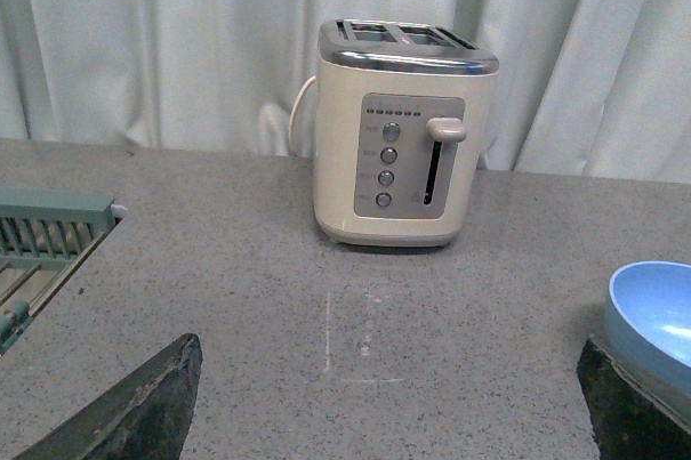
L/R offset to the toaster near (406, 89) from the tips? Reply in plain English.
About 4.2 centimeters right.

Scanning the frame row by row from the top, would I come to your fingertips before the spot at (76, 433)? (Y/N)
Y.

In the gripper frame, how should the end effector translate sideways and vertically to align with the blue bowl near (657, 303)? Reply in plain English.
Go 25.4 centimeters right and 14.9 centimeters down.

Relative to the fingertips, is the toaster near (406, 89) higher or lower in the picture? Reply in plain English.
In the picture, the toaster near (406, 89) appears higher than the fingertips.

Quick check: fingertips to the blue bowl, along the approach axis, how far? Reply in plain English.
About 23.5 centimeters along the axis.

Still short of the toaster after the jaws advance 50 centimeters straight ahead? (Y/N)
N

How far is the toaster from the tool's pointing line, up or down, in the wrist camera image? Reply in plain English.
You need 0.7 centimeters up.

